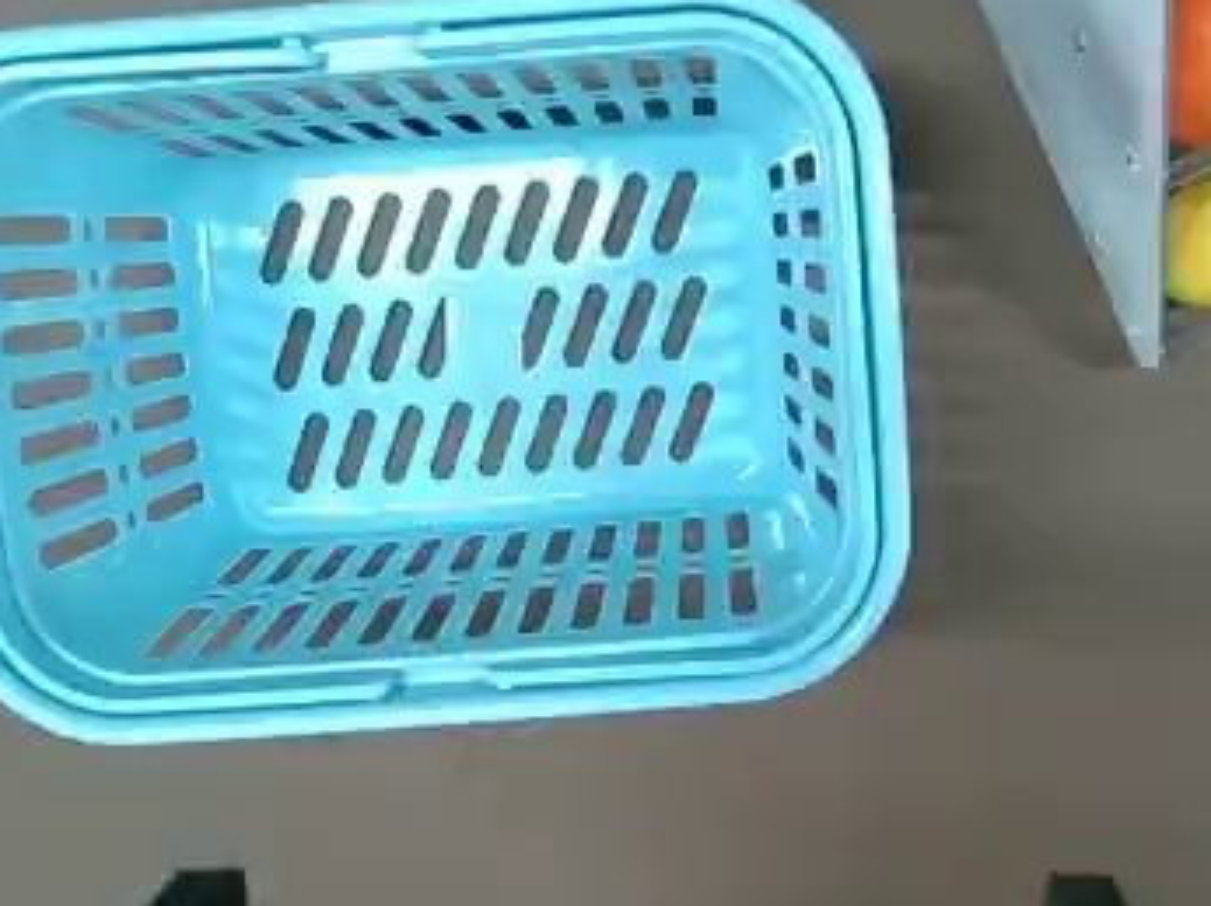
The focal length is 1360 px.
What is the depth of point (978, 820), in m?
0.64
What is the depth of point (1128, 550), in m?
0.62
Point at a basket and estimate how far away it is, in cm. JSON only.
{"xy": [390, 365], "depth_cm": 61.5}
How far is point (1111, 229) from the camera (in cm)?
55.5
